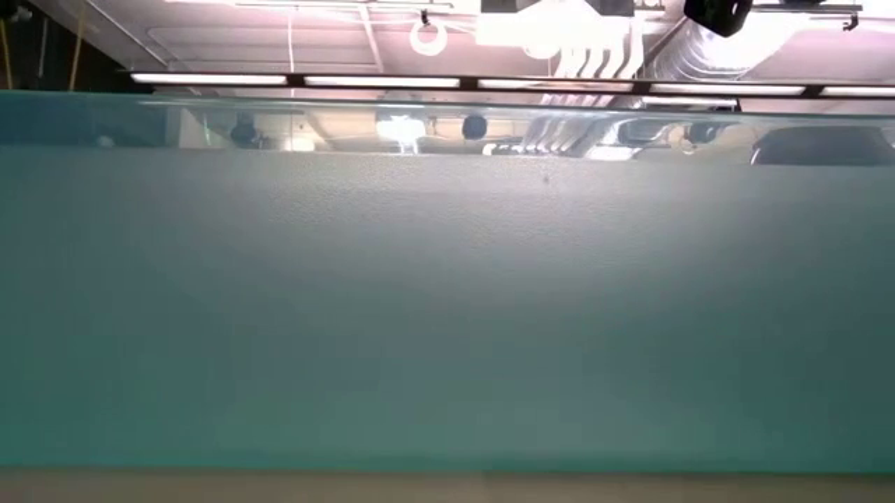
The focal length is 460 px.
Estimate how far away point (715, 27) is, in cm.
39.9
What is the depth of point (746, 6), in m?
0.374
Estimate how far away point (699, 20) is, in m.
0.409
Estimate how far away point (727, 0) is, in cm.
39.4
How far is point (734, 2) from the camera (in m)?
0.371
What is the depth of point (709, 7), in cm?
40.1
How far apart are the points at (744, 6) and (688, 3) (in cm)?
5.7
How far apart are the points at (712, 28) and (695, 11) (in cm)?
2.3
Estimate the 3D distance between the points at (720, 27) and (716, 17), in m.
0.013
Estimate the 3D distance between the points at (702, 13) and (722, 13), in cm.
1.6
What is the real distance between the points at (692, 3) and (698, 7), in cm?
0.7
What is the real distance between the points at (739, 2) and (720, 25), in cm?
2.8
